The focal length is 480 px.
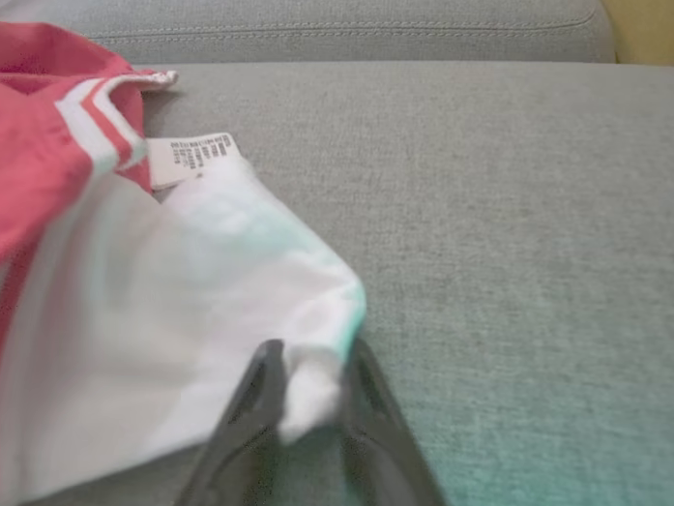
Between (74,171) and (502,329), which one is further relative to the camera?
(502,329)

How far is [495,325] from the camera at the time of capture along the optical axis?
0.365 ft

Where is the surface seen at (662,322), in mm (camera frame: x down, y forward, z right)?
(16, 111, 74)

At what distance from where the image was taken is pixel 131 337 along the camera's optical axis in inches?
3.72

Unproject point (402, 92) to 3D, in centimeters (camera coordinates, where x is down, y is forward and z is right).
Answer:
(-6.7, 21.3, 2.7)

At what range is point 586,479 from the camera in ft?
0.280

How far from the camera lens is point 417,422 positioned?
94 mm

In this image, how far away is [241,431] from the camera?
0.072 meters

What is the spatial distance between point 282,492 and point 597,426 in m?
0.063

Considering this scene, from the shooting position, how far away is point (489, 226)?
137mm

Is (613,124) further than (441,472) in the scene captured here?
Yes

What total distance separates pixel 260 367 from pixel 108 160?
5.1cm

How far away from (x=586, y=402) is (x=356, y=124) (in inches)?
5.04

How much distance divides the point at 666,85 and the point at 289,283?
0.641 ft

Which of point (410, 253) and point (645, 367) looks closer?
point (645, 367)

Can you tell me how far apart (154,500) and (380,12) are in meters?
0.409

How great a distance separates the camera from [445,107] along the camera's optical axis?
0.197 meters

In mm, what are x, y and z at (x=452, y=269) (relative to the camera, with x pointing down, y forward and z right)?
(4, 124, 29)

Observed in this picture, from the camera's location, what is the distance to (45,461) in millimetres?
81

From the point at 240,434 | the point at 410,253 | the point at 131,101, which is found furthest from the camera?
the point at 131,101

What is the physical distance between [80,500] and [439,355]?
0.079 m

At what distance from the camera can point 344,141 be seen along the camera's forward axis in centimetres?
17.7

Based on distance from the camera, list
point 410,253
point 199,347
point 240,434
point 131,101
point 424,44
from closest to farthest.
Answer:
point 240,434
point 199,347
point 410,253
point 131,101
point 424,44
